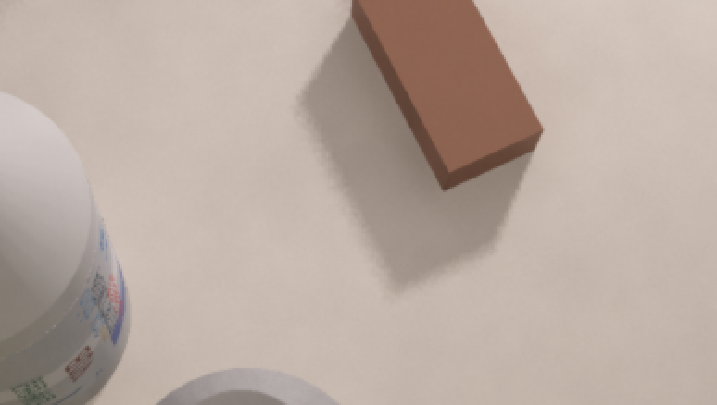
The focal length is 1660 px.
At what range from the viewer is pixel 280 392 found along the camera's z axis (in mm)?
366

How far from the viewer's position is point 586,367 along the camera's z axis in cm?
51.5

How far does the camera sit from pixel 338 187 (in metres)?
0.528

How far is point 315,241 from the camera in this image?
1.715 feet

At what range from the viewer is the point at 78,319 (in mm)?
428

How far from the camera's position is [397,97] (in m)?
0.533

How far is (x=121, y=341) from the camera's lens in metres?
0.499

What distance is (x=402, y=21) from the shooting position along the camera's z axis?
52.4cm
